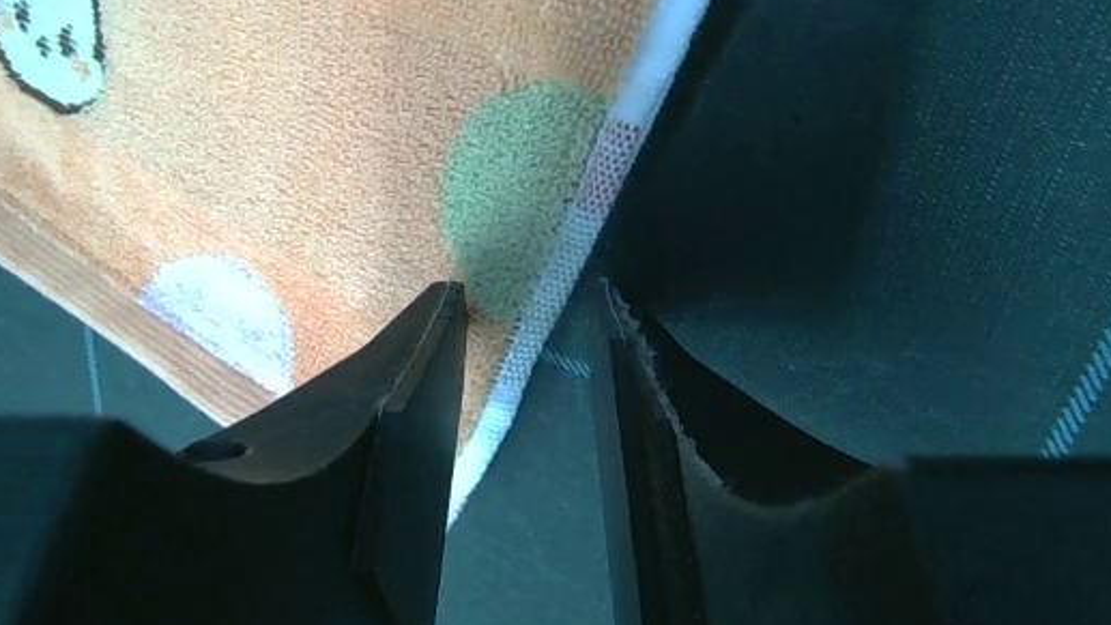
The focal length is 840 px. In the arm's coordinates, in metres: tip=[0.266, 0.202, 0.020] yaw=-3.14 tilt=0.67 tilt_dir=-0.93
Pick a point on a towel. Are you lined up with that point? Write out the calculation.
Towel: at (276, 11)
Spot straight below the gripper: (534, 298)
Offset right in the image ≈ -0.050 m
Offset up in the image ≈ 0.048 m
Image right, in the arm's axes = (cos(yaw), sin(yaw)) = (cos(-3.14), sin(-3.14)) = (-1.000, -0.002)
Image up, in the arm's axes = (-sin(yaw), cos(yaw)) = (0.002, -1.000)
Move = offset right * image right + offset up * image up = -0.050 * (-1.000, -0.002) + 0.048 * (0.002, -1.000) = (0.050, -0.048) m
New position = tip + move = (0.266, 0.202) + (0.050, -0.048) = (0.316, 0.154) m
Length of the move = sqrt(0.050^2 + (-0.048)^2) = 0.069 m
Lined up (within 0.02 m)? 0.069 >= 0.02, so no
